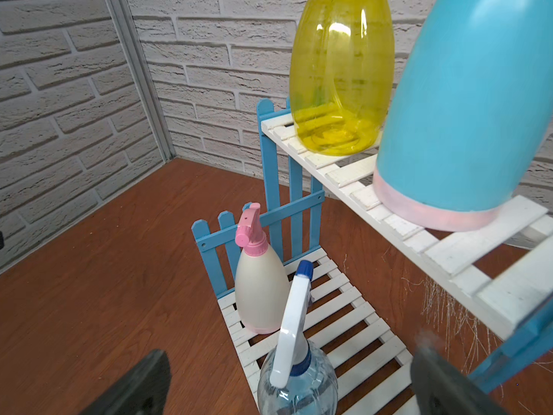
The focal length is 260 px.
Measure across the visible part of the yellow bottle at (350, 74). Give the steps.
Actual span ≈ 8.3 cm
Endpoints: (290, 74), (393, 74)
Span in the image = 393 - 290 = 103 px
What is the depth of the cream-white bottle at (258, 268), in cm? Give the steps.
Actual span ≈ 6.5 cm
Endpoints: (236, 268), (284, 268)
Span in the image = 284 - 236 = 48 px
Depth = focal length · actual span / span in the image = 260 · 6.5 / 48 = 35.2 cm
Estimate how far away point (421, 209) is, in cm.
15.7
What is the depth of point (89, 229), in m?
0.607
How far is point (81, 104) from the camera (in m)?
0.625
